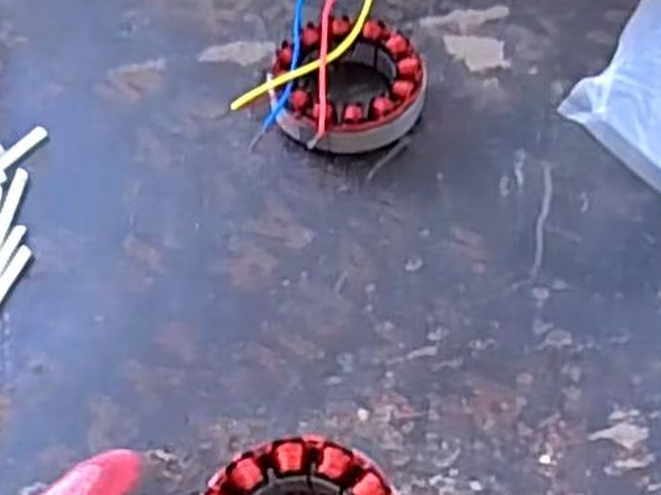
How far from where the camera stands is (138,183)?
1.590 ft

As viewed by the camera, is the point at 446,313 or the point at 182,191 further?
the point at 182,191

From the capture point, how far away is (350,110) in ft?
1.54

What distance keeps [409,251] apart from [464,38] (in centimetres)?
16.3

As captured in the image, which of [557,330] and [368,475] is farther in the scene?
[557,330]

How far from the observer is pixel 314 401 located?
0.41m

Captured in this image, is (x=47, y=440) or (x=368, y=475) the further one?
(x=47, y=440)

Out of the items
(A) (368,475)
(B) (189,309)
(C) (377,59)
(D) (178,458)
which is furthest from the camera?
(C) (377,59)

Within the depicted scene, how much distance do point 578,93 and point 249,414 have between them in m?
0.22

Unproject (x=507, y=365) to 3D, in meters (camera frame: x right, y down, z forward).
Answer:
(0.083, 0.055, 0.416)

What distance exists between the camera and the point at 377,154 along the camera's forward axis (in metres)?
0.49

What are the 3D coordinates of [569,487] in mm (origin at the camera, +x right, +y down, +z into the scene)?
(103, 103, 382)

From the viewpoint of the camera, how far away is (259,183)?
19.01 inches

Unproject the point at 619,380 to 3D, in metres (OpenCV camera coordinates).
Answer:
(0.133, 0.061, 0.407)

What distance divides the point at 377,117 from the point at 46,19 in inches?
9.60

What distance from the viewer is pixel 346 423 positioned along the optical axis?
1.323 feet

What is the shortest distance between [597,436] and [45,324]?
0.27 meters

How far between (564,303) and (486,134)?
0.12m

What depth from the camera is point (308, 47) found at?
0.50m

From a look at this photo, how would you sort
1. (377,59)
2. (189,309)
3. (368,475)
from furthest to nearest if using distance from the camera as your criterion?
(377,59), (189,309), (368,475)

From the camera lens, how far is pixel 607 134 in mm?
421

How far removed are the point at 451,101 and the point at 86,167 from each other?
212mm

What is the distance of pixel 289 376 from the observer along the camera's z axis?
417mm
